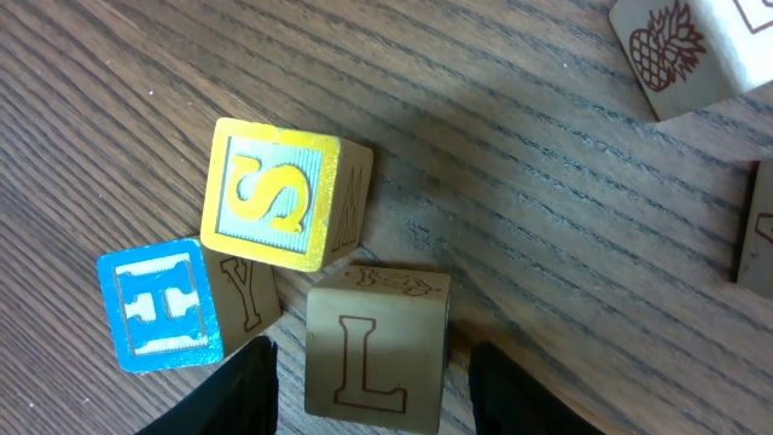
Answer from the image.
[request] what's the side-to-side gap from the fingers to the yellow cube at <288, 177>
[reply] left by 2.1 centimeters
[request] In the approach direction, what's the distance between the fingertips and the yellow cube at <288, 177>?
[reply] 0.9 centimeters
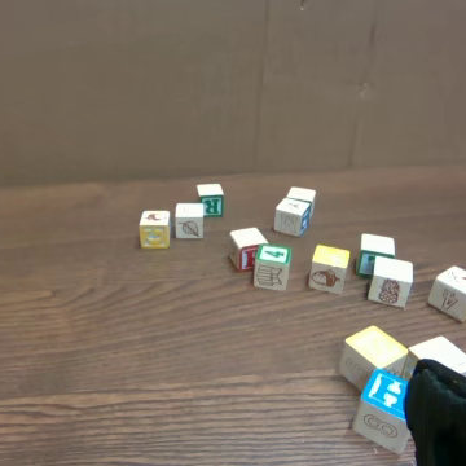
[request] what's the side-to-side gap from the fingers to the butterfly cube at <457, 297>
[reply] right by 22.4 centimeters
[request] In the approach direction, what's the distance between the fingertips and the butterfly cube at <457, 297>?
[reply] 21.3 centimeters
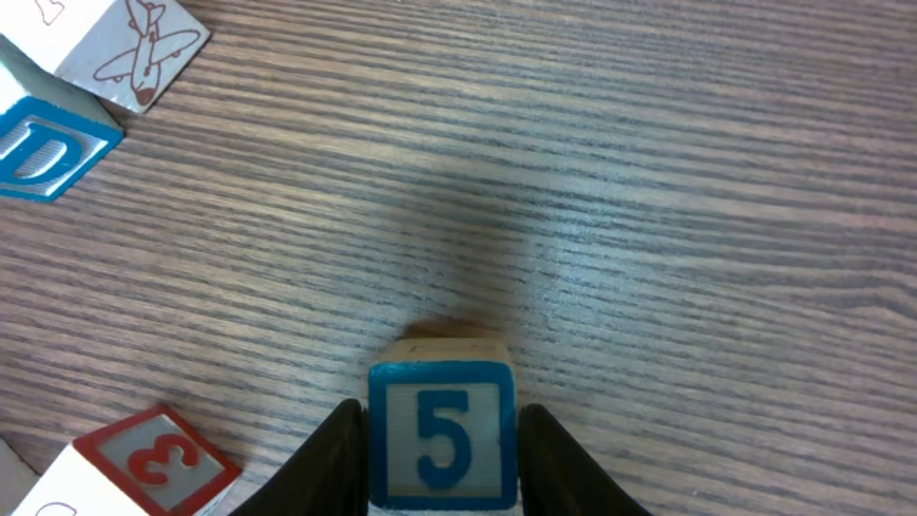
[request] what's the side-to-side gap from the fingers to the white cube at <116, 45>
[reply] left by 8.0 centimeters
[request] In the approach direction, what's the distance between the fingertips and the white cube at <116, 45>?
[reply] 4.7 centimeters
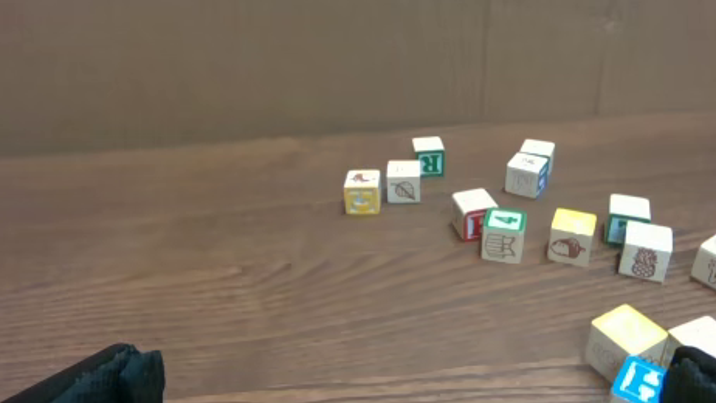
[request] what's the side-to-side gap from the fingers to the yellow cube at <626, 334>
[reply] right by 13.1 centimeters
[request] In the approach direction, what's the distance between the fingertips and the yellow cube at <626, 334>?
[reply] 14.7 centimeters
